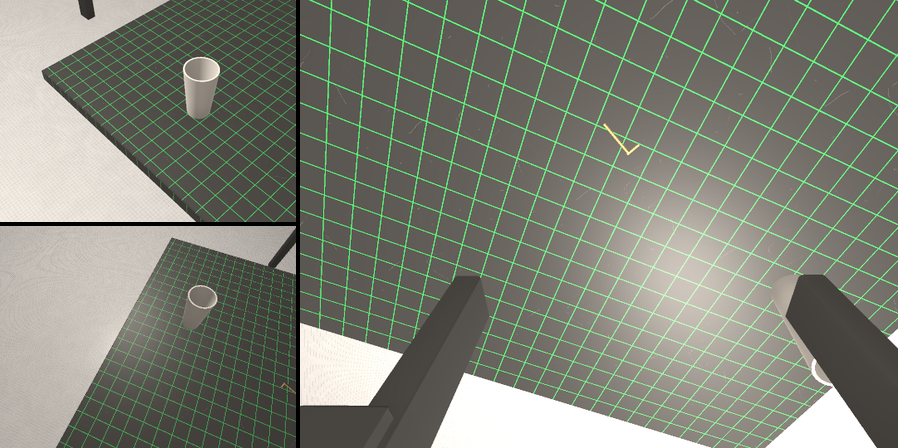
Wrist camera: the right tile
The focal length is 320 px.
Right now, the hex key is 24.0 cm from the gripper tips.
